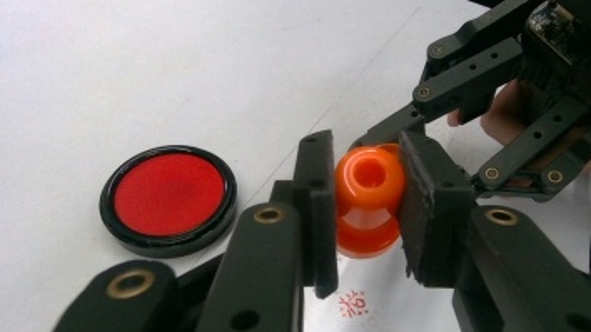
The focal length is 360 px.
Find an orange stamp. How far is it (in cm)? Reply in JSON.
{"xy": [368, 201], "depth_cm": 10.1}
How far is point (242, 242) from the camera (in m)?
0.070
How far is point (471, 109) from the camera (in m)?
0.187
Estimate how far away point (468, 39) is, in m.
0.162
